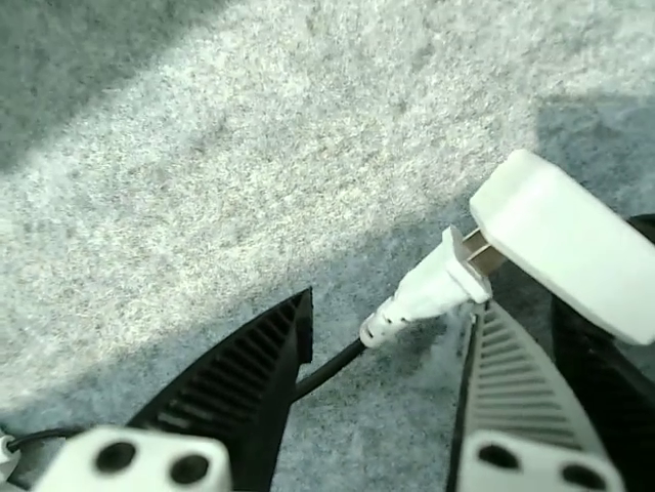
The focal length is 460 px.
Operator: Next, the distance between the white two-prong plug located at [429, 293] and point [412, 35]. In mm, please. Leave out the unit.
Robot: 76
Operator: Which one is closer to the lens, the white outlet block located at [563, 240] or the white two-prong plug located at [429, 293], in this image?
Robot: white outlet block
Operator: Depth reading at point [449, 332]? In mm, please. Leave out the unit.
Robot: 178
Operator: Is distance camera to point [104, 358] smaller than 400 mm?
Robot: yes
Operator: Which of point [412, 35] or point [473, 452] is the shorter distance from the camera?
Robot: point [473, 452]
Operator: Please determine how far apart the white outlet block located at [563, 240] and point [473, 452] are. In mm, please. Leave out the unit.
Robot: 52
